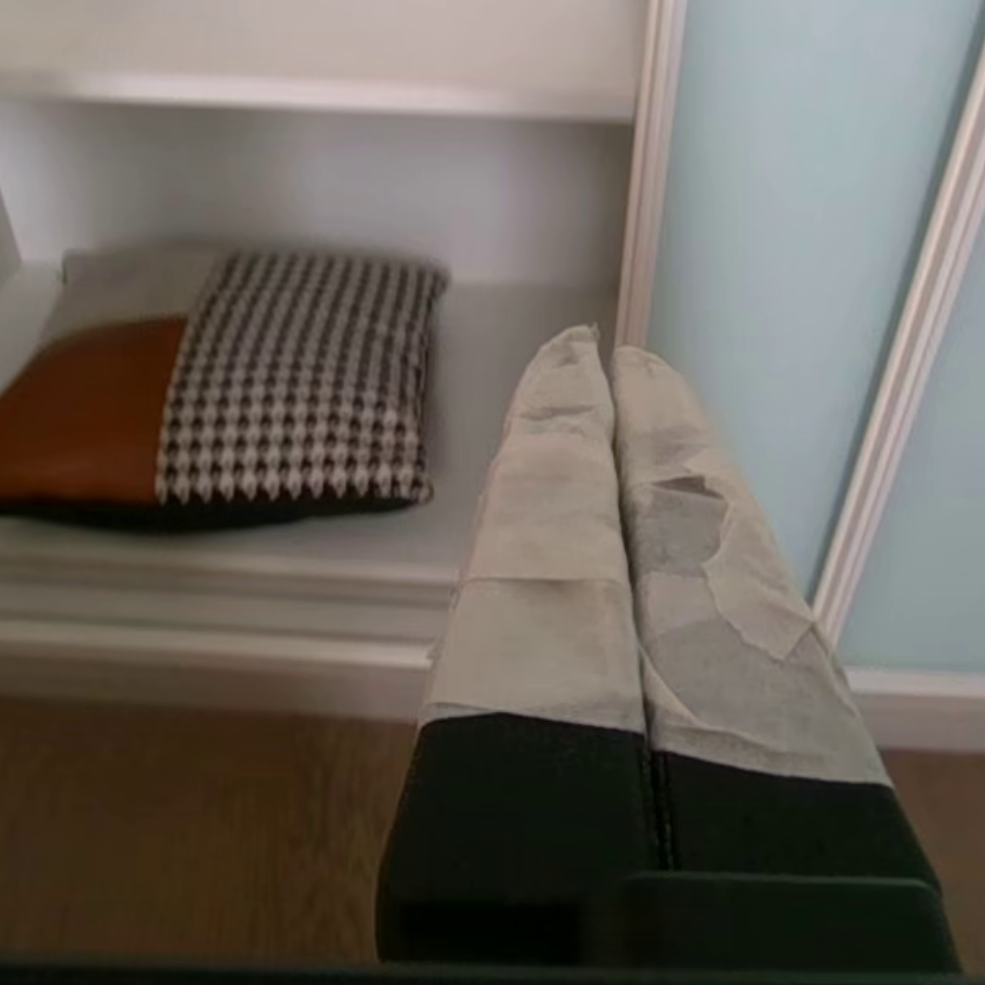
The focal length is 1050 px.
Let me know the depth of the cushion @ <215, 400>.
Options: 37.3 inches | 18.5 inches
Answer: 37.3 inches
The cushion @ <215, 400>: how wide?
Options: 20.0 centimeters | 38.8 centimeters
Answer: 38.8 centimeters
